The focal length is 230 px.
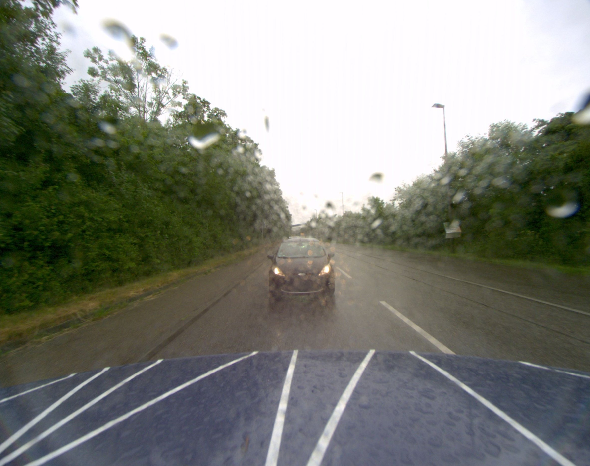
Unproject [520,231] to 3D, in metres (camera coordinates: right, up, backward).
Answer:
(11.02, 0.07, -10.97)

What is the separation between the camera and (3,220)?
13.8 feet

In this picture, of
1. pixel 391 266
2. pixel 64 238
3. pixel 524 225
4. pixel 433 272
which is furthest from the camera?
pixel 524 225

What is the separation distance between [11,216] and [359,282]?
863 centimetres

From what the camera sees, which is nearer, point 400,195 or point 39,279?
point 39,279

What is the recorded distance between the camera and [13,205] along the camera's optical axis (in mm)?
4460

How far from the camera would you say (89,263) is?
229 inches

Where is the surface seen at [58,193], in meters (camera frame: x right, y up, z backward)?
(-5.93, 0.99, -5.74)

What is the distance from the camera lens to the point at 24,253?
14.8 feet

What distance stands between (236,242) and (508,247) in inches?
676

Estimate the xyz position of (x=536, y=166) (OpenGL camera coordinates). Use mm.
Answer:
(10302, 2807, -9621)

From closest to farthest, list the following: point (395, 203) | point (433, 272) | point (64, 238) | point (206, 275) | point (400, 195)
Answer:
point (64, 238)
point (433, 272)
point (206, 275)
point (400, 195)
point (395, 203)

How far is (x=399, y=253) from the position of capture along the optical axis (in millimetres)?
19344

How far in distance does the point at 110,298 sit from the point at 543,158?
17827 mm

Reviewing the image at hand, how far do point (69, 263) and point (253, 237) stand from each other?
20734 millimetres

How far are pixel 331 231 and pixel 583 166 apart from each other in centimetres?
4827

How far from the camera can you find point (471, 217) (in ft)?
56.8

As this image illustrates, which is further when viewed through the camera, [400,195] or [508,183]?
[400,195]

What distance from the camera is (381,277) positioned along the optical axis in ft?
27.8

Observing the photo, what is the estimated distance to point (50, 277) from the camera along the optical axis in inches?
200

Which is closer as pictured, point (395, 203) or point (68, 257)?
point (68, 257)

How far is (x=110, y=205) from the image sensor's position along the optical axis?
6930 millimetres

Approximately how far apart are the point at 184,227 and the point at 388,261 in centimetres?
1147
